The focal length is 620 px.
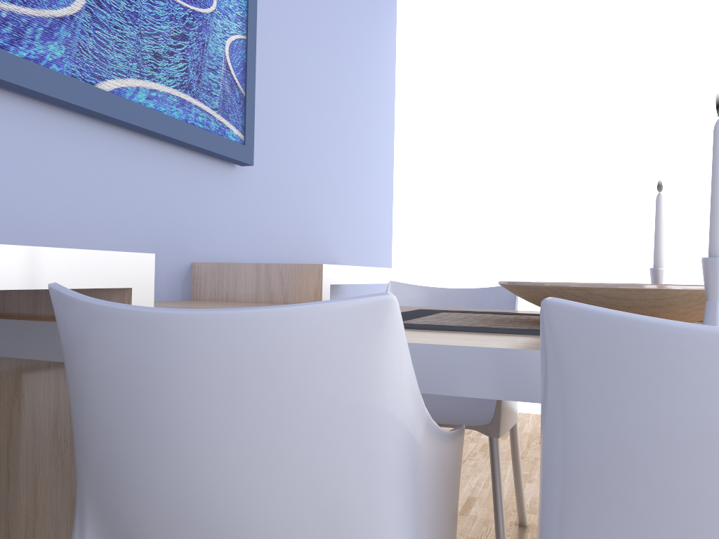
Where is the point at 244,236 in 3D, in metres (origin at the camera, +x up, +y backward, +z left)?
(0.12, -2.31, 0.43)

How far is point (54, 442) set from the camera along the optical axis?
3.72ft

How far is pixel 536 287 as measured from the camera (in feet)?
3.61

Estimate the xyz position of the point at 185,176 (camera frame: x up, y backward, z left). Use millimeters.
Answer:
(294, -1969, 552)

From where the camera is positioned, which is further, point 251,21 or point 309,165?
point 309,165

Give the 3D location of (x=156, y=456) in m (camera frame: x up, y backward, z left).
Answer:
(-0.20, -0.66, 0.21)

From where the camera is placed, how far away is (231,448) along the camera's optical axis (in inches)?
24.6

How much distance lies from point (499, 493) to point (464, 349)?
0.99 metres

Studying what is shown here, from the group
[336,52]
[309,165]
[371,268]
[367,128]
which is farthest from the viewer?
[367,128]

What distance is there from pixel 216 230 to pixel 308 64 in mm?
1074

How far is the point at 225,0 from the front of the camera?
205 centimetres

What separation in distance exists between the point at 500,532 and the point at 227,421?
4.10ft

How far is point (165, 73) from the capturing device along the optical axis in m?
1.76

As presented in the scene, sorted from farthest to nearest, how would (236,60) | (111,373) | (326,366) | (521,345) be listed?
(236,60) → (521,345) → (111,373) → (326,366)

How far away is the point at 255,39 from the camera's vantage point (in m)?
2.22

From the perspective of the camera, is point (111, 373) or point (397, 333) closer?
point (397, 333)

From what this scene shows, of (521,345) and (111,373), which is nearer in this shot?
(111,373)

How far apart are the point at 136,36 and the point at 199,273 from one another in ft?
2.38

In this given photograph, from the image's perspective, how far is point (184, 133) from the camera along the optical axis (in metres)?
1.84

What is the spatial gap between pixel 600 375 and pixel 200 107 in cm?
167

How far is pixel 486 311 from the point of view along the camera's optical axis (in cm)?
169

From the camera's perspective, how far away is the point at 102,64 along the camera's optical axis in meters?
1.53

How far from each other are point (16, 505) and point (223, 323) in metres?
0.85
